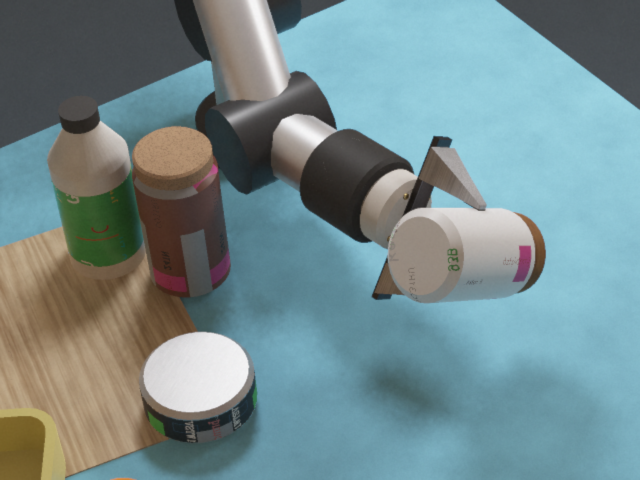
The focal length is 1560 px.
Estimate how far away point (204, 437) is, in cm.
112.9
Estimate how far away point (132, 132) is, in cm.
140.0
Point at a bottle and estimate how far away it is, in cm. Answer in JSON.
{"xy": [95, 193], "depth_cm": 120.0}
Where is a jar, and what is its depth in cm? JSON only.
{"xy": [465, 254], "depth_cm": 104.9}
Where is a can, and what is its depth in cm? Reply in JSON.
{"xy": [198, 387], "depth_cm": 113.0}
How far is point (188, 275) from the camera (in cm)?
122.0
